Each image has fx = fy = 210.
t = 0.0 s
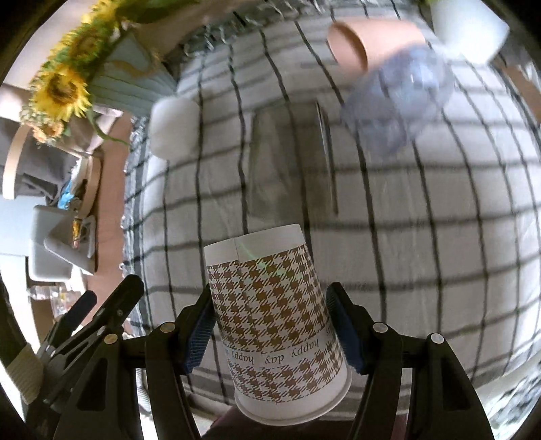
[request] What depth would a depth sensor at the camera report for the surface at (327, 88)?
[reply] About 18.6 cm
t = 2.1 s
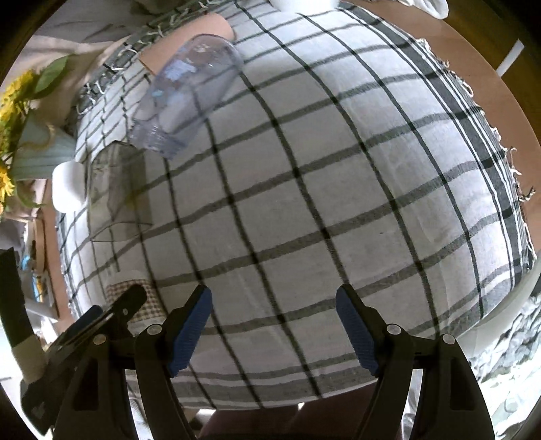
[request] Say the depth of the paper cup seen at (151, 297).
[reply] About 16.9 cm
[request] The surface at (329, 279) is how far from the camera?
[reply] About 14.9 cm
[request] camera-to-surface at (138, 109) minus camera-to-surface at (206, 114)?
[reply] About -3.4 cm
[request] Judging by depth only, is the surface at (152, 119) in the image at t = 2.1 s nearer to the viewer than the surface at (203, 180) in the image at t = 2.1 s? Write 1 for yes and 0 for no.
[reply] 1
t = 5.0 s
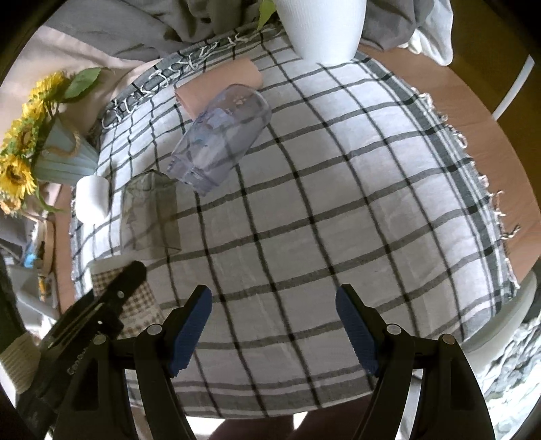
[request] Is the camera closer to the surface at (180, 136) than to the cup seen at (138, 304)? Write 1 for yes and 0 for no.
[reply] 0
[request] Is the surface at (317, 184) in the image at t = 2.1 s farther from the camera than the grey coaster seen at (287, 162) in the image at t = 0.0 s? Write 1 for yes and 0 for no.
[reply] 0
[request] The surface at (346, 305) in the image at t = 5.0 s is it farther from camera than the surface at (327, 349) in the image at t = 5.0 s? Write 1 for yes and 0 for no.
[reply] 0
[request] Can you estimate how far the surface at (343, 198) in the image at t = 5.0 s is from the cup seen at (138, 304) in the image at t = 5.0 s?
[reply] About 20.8 cm
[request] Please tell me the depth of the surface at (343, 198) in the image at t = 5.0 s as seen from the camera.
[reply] About 19.7 cm
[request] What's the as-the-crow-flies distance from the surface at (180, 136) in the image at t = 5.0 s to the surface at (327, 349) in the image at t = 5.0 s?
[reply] About 33.0 cm
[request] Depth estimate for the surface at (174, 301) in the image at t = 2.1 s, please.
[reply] About 17.9 cm
